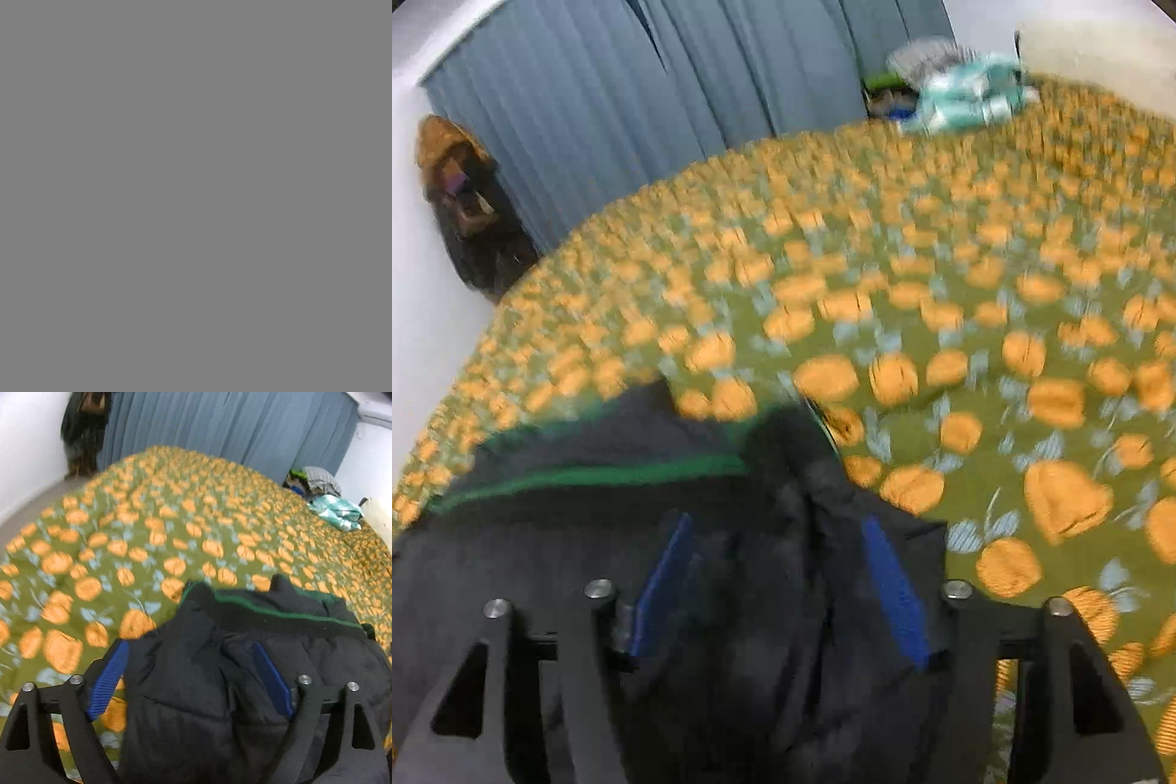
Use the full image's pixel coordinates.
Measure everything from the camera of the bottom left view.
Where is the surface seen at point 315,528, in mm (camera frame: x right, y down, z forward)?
(650, -320, 816)

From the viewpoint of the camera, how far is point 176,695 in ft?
0.434

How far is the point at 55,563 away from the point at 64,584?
4.9 cm

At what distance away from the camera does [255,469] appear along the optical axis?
6.193ft

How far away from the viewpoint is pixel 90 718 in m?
0.049

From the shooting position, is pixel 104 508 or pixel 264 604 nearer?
pixel 264 604

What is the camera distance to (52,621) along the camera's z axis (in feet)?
0.567

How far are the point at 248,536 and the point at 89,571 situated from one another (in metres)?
0.364

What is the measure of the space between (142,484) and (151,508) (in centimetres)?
18.9

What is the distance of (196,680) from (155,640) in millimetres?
60

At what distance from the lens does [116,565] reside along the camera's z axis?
10.12 inches

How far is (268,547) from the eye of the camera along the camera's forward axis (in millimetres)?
444

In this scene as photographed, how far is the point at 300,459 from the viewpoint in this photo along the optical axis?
1716 millimetres

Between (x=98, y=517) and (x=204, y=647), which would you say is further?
(x=98, y=517)

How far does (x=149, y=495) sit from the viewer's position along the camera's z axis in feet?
1.516

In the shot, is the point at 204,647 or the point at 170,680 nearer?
the point at 170,680

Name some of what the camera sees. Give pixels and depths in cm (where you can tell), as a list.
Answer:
- black puffer jacket (181,674): 14.5 cm
- green-trimmed collar (282,614)

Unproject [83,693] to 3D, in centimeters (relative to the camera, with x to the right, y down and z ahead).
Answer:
(-4.8, 4.5, 5.9)
